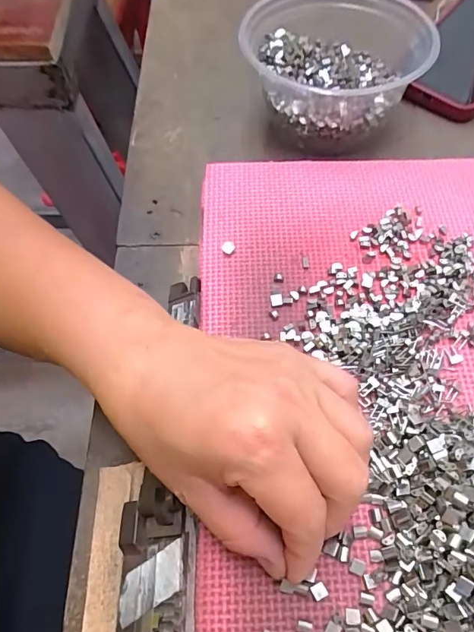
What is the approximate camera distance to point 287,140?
373mm

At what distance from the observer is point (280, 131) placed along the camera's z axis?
1.211 feet

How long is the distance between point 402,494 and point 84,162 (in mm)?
586

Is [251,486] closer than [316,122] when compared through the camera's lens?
Yes

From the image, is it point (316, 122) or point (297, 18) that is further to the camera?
point (297, 18)

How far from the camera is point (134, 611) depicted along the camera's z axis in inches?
6.85

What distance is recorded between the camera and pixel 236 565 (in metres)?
0.186

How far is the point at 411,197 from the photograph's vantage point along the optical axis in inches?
12.55

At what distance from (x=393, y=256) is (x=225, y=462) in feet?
0.639

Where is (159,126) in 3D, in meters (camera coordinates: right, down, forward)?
(-0.061, -0.146, 0.404)

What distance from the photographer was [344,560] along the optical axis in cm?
18.4

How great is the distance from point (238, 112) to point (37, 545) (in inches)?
16.23

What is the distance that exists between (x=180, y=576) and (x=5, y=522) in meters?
0.282

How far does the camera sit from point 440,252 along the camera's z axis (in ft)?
0.945

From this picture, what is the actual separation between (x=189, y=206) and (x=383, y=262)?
0.145m

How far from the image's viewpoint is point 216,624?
17.2cm

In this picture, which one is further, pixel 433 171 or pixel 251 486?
pixel 433 171

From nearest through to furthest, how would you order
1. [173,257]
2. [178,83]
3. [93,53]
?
1. [173,257]
2. [178,83]
3. [93,53]

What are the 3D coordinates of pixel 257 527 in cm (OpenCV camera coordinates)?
(0.9, 8.9, 16.9)

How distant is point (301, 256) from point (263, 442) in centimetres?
16.8

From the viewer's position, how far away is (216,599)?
0.584 feet

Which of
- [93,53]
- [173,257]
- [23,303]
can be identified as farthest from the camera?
[93,53]

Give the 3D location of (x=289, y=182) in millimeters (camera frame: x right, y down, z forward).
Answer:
(39, -89, 338)
